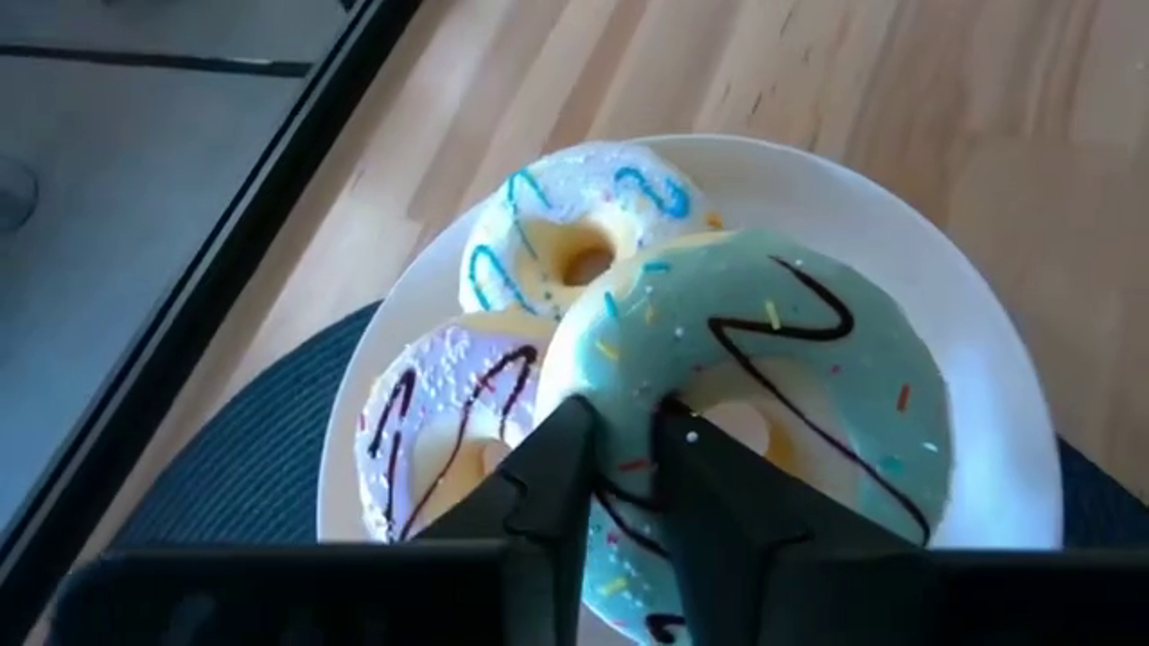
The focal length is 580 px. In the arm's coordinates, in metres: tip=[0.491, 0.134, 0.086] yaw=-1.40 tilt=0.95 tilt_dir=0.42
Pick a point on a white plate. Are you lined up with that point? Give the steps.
White plate: at (970, 307)
Where the gripper would land if it went straight down: (632, 430)
Offset right in the image: about 0.076 m
Offset up in the image: about 0.037 m
Image right, in the arm's axes = (cos(yaw), sin(yaw)) = (cos(-1.40), sin(-1.40)) = (0.170, -0.985)
Image up, in the arm's axes = (-sin(yaw), cos(yaw)) = (0.985, 0.170)
Move = offset right * image right + offset up * image up = 0.076 * (0.170, -0.985) + 0.037 * (0.985, 0.170) = (0.049, -0.069) m
Goal = tip + move = (0.491, 0.134) + (0.049, -0.069) = (0.540, 0.065) m
Length of the move = sqrt(0.049^2 + (-0.069)^2) = 0.085 m
Lined up (within 0.02 m)? 0.085 >= 0.02, so no
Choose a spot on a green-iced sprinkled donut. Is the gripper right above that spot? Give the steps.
Green-iced sprinkled donut: at (790, 357)
Where the gripper would land if it went straight down: (632, 430)
Offset right in the image: about 0.030 m
Offset up in the image: about 0.007 m
Image right, in the arm's axes = (cos(yaw), sin(yaw)) = (cos(-1.40), sin(-1.40)) = (0.170, -0.985)
Image up, in the arm's axes = (-sin(yaw), cos(yaw)) = (0.985, 0.170)
Move = offset right * image right + offset up * image up = 0.030 * (0.170, -0.985) + 0.007 * (0.985, 0.170) = (0.012, -0.028) m
Goal = tip + move = (0.491, 0.134) + (0.012, -0.028) = (0.503, 0.106) m
Length of the move = sqrt(0.012^2 + (-0.028)^2) = 0.030 m
Lined up (within 0.02 m)? 0.030 >= 0.02, so no
